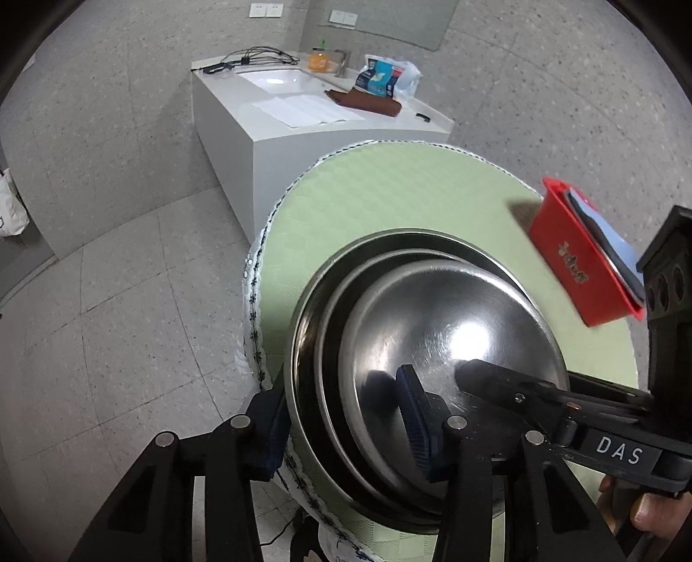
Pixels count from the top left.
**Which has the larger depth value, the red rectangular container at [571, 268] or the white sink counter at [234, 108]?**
white sink counter

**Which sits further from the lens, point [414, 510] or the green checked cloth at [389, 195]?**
green checked cloth at [389, 195]

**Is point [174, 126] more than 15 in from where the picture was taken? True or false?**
true

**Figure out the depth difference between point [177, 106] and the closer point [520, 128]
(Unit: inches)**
11.6

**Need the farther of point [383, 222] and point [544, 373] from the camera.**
point [383, 222]

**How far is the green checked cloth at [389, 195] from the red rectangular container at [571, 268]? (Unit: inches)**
10.1

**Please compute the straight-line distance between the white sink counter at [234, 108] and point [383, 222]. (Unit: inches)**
23.5

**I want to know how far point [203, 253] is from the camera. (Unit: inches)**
47.5

